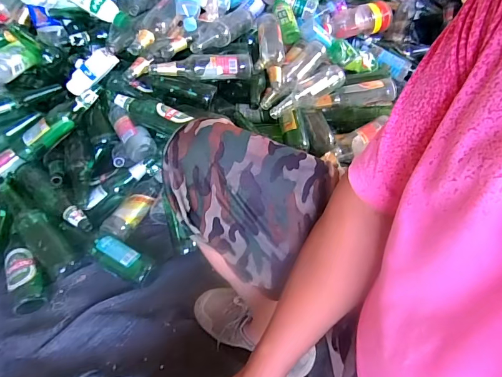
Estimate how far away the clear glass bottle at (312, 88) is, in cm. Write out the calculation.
Opposite edges: (270, 117), (343, 69)
Physical span ≈ 24.0 cm
Span in the image = √((343 - 270)² + (117 - 69)²) = 87 px
Focal length ≈ 360 px
Distance from the camera = focal length × physical span / span in the image = 360 × 24.0 / 87 = 99.3 cm
